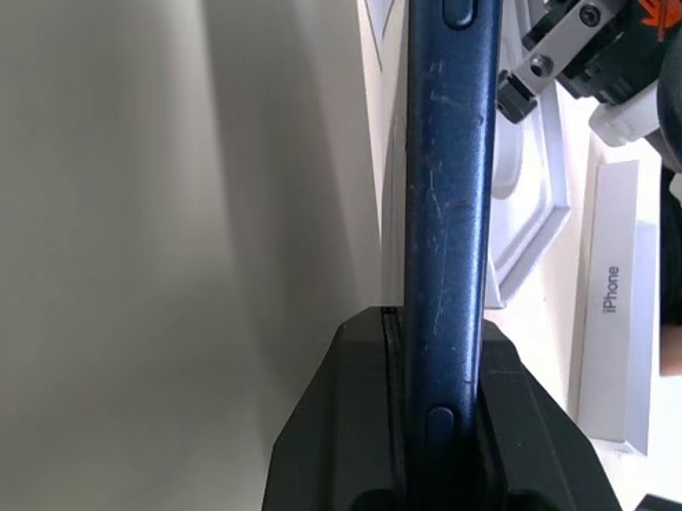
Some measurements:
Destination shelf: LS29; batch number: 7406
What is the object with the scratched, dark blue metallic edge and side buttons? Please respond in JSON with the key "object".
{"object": "phone"}
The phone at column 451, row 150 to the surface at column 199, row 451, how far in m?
Approximately 0.080 metres.
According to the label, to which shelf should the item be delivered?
LS29
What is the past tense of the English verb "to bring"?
Brought
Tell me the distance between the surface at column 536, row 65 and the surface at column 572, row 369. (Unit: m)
Approximately 0.252 metres.
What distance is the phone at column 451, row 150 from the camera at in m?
Approximately 0.065 metres.
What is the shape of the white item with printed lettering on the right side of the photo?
A rectangular box shape
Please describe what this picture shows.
A dark blue device with a scratched edge is held upright by a black gripper, with white packaging and part of some mechanical equipment visible to the right and a plain grey surface to the left.
